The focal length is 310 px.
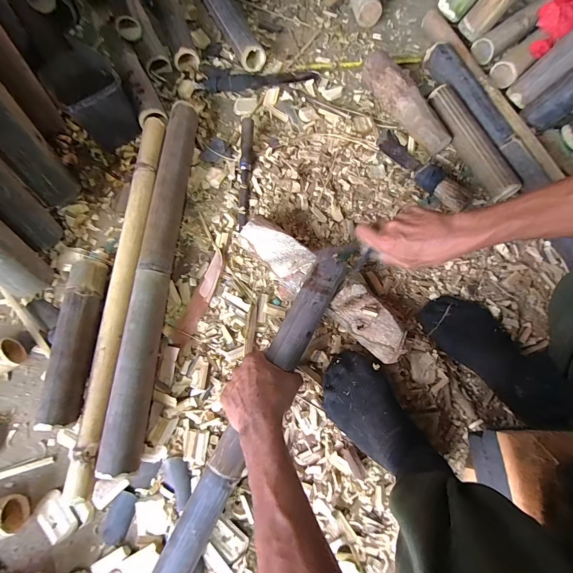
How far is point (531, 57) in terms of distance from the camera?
640mm

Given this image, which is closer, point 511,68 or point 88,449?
point 88,449

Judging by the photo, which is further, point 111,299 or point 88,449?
point 111,299

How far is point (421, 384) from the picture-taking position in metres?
0.51

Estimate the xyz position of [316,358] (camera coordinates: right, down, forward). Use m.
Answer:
(0.050, 0.121, 0.516)

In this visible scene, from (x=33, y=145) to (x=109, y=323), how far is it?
0.32 m

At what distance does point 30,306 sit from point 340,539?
627 millimetres

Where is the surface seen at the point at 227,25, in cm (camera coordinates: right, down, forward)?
(-12.8, -56.9, 66.8)

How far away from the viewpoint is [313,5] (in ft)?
2.49

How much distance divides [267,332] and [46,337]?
1.229 ft

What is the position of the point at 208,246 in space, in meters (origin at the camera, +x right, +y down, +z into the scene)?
(-0.146, -0.076, 0.577)

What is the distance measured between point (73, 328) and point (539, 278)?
2.664 feet

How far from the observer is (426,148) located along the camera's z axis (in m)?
0.62

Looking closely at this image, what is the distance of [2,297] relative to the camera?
543 mm

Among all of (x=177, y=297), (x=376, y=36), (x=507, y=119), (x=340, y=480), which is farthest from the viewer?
(x=376, y=36)

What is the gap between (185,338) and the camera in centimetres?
53.0

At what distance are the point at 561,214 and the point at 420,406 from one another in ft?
1.09

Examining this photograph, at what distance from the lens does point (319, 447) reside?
485mm

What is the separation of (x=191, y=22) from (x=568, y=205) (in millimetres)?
850

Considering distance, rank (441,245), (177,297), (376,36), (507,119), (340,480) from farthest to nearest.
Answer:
(376,36) > (507,119) > (177,297) > (340,480) > (441,245)

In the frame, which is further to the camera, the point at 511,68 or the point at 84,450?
the point at 511,68

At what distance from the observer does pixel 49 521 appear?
449 mm

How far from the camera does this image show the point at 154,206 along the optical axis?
0.54 metres
